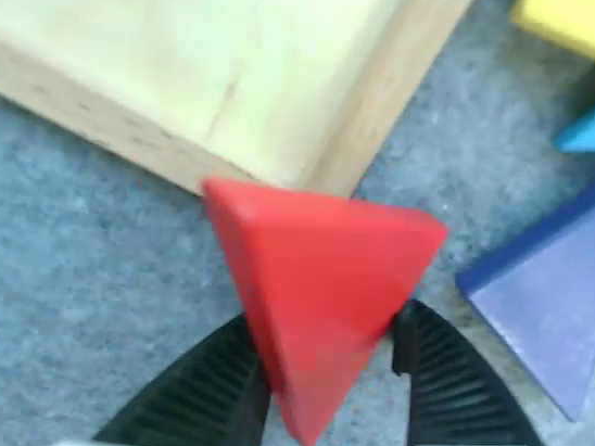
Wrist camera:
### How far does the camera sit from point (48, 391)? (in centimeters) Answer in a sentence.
The z-distance from the camera to point (48, 391) is 13.6 centimeters.

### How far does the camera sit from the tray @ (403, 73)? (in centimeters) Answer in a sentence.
The z-distance from the camera to the tray @ (403, 73) is 8.6 centimeters.

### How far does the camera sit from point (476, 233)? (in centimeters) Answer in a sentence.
The z-distance from the camera to point (476, 233) is 10.8 centimeters.

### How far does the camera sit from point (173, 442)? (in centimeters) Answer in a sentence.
The z-distance from the camera to point (173, 442) is 8.0 centimeters.

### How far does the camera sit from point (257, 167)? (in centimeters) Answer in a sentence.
The z-distance from the camera to point (257, 167) is 10.5 centimeters.

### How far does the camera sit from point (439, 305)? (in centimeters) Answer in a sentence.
The z-distance from the camera to point (439, 305) is 11.6 centimeters.

